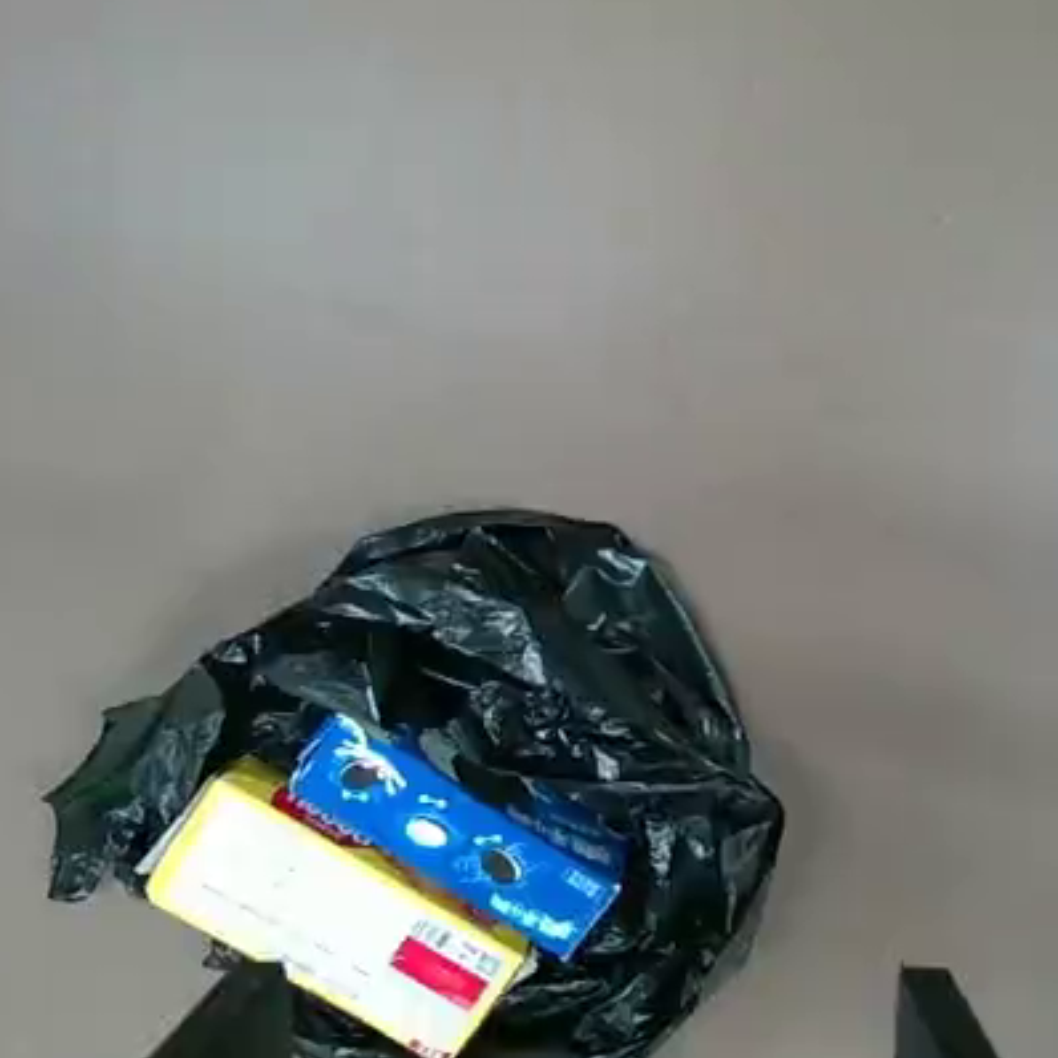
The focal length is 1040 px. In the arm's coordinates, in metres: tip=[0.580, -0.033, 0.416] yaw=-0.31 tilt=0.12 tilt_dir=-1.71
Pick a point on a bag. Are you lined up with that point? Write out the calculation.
Bag: pixel (556, 615)
Spot straight below the gripper: (634, 564)
Offset right in the image ~ -0.035 m
Offset up in the image ~ -0.014 m
Image right, in the arm's axes = (cos(yaw), sin(yaw)) = (cos(-0.31), sin(-0.31)) = (0.952, -0.305)
Image up, in the arm's axes = (-sin(yaw), cos(yaw)) = (0.305, 0.952)
Move = offset right * image right + offset up * image up = -0.035 * (0.952, -0.305) + (-0.014) * (0.305, 0.952) = (-0.038, -0.003) m
New position = tip + move = (0.580, -0.033) + (-0.038, -0.003) = (0.542, -0.036) m
Length of the move = sqrt((-0.038)**2 + (-0.003)**2) = 0.038 m
Lined up (within 0.02 m)? 0.038 >= 0.02, so no
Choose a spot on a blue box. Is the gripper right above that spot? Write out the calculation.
Blue box: pixel (458, 833)
Spot straight below the gripper: (634, 564)
Offset right in the image ~ -0.093 m
Offset up in the image ~ -0.138 m
Image right, in the arm's axes = (cos(yaw), sin(yaw)) = (cos(-0.31), sin(-0.31)) = (0.952, -0.305)
Image up, in the arm's axes = (-sin(yaw), cos(yaw)) = (0.305, 0.952)
Move = offset right * image right + offset up * image up = -0.093 * (0.952, -0.305) + (-0.138) * (0.305, 0.952) = (-0.131, -0.103) m
New position = tip + move = (0.580, -0.033) + (-0.131, -0.103) = (0.449, -0.136) m
Length of the move = sqrt((-0.131)**2 + (-0.103)**2) = 0.167 m
Lined up (within 0.02 m)? 0.167 >= 0.02, so no
